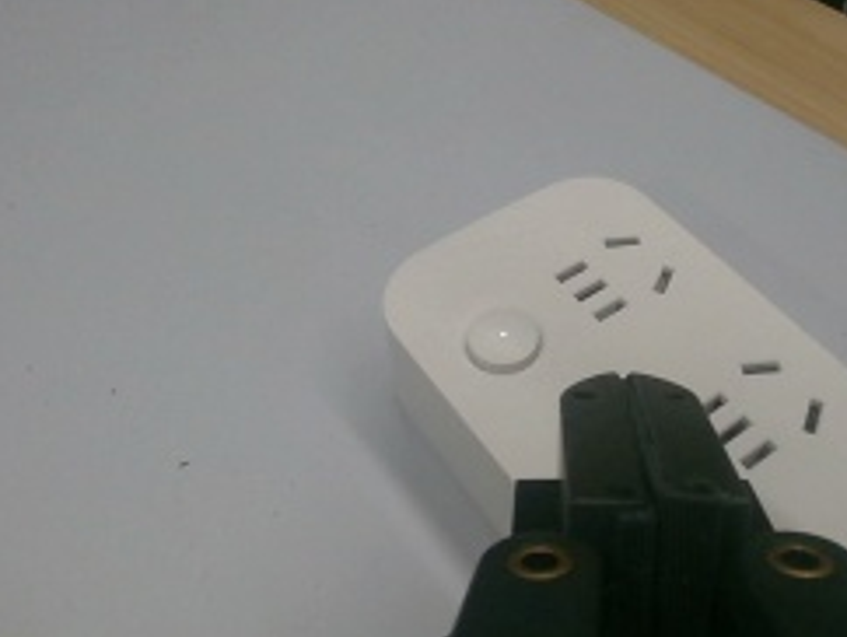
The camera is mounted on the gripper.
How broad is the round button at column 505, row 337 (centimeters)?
Close to 1.5 cm.
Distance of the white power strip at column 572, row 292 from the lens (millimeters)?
Estimated at 160 mm.
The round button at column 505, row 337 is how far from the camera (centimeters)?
I'd say 15.2 cm.
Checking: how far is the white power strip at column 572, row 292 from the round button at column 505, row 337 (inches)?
That's roughly 0.7 in.
